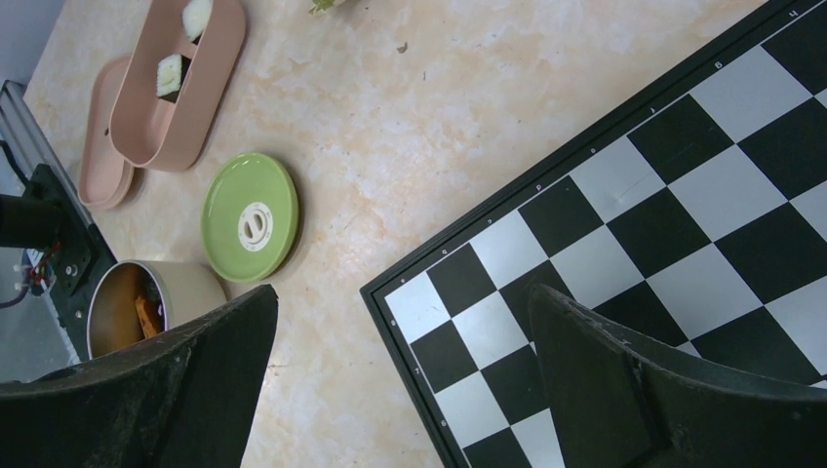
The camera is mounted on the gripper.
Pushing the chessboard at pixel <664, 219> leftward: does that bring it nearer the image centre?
Yes
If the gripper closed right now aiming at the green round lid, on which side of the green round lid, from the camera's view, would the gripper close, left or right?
Right
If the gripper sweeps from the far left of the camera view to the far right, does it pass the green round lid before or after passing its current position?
Before
